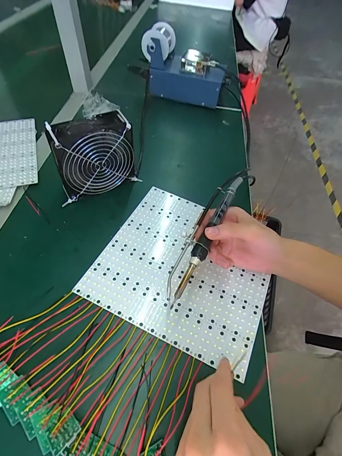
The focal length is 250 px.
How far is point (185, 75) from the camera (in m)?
0.552
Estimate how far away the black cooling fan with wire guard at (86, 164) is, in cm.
40.3
